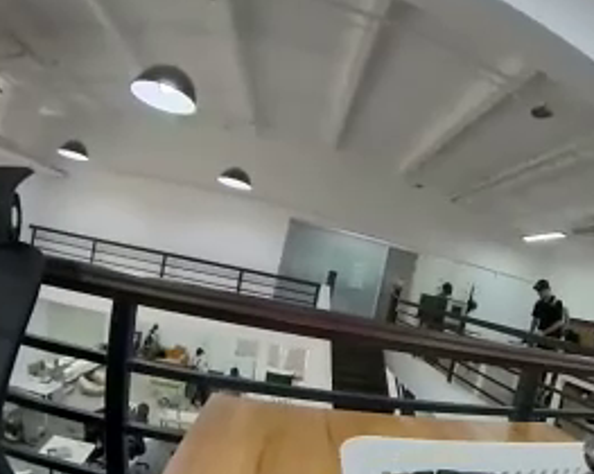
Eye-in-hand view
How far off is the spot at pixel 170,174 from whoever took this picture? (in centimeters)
638.7 centimeters.

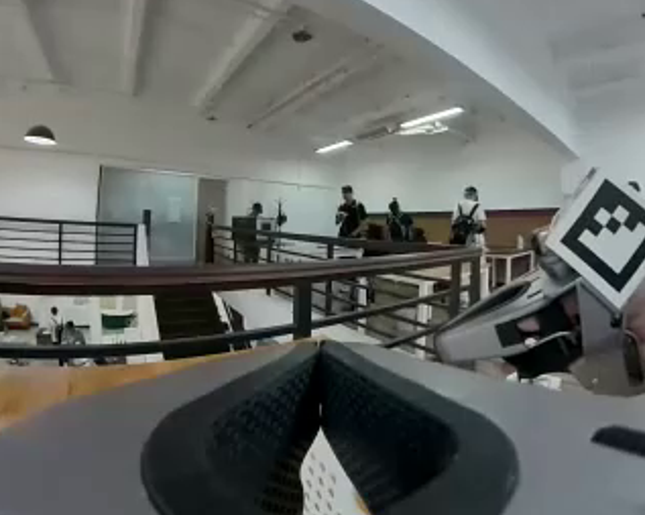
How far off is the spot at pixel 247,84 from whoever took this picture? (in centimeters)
446.3 centimeters.

